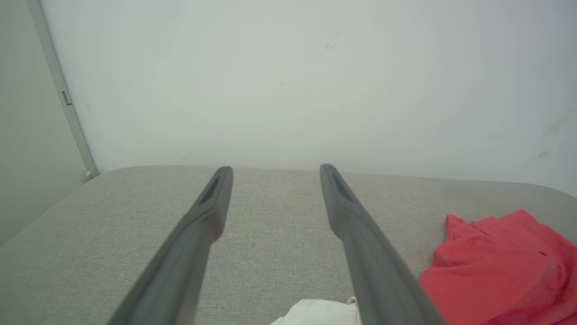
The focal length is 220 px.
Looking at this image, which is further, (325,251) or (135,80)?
(135,80)

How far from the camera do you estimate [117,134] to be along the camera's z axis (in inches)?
24.16

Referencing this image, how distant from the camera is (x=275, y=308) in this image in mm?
218

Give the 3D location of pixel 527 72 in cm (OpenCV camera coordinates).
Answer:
(64.8, -22.2, 55.5)

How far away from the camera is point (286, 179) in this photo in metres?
0.441

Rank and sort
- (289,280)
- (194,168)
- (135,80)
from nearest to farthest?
(289,280) < (194,168) < (135,80)

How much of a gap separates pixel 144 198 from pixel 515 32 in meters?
0.906

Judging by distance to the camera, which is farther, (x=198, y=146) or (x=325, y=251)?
(x=198, y=146)

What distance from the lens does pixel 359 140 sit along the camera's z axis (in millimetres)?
625

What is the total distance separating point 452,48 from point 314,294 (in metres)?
0.632

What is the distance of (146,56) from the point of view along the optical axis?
0.524 metres

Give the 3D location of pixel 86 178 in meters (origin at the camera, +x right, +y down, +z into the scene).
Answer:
(-0.588, 0.069, 0.631)

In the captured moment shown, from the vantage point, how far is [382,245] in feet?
0.213

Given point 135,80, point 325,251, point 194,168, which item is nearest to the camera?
point 325,251

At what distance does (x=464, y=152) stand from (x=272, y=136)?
576mm

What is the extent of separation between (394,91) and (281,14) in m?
0.338

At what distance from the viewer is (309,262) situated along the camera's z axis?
0.873 feet

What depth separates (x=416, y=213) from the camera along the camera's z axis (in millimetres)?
362

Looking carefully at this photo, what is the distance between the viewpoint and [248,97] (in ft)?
1.874

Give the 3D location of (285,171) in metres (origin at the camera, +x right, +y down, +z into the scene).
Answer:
(-0.003, 0.034, 0.472)

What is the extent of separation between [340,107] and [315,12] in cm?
22.8

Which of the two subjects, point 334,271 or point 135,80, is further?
point 135,80

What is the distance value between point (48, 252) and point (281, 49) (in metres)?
0.541
